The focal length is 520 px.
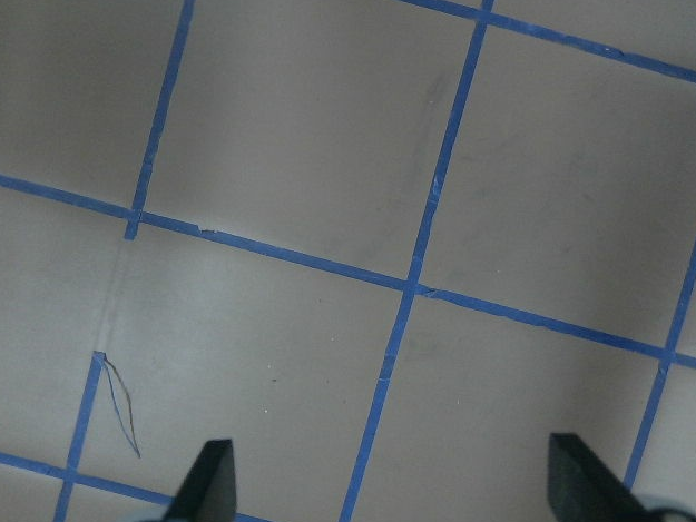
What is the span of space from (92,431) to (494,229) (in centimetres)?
39.5

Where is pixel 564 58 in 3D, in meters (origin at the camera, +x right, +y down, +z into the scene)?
(0.184, -0.173, 0.441)

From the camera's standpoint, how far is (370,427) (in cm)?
46.0

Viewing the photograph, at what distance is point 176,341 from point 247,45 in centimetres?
26.1

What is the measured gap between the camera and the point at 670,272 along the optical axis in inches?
17.87

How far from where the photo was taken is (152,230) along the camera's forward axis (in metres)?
0.447

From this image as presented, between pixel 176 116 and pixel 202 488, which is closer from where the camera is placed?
pixel 202 488

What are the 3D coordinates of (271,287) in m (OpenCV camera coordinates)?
(-0.067, 0.023, 0.451)

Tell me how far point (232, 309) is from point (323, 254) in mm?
93

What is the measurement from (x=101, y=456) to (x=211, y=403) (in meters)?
0.109

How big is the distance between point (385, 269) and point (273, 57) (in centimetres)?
20.4

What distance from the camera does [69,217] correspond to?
17.52 inches

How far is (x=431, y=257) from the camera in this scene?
451mm

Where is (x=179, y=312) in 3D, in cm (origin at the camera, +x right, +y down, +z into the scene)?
(-14.6, 4.5, 45.1)

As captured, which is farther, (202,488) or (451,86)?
(451,86)

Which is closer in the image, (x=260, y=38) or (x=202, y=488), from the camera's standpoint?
(x=202, y=488)

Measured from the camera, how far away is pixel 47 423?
456 millimetres

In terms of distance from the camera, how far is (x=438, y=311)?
454 millimetres

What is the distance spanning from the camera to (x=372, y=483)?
463mm

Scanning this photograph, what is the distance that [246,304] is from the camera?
0.452 m

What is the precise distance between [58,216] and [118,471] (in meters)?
0.230
